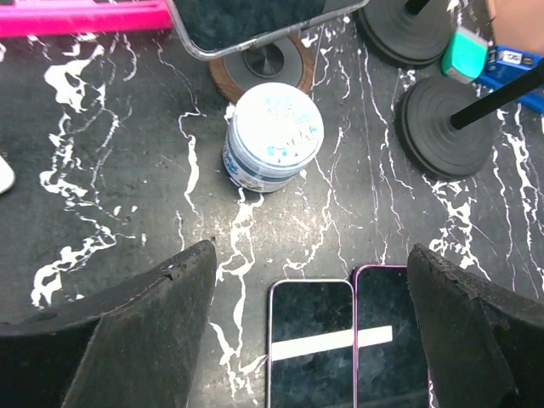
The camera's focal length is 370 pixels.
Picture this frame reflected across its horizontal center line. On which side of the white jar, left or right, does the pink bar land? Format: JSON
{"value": "left"}
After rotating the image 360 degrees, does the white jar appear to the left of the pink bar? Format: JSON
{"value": "no"}
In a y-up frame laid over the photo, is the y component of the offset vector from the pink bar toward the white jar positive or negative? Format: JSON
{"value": "negative"}
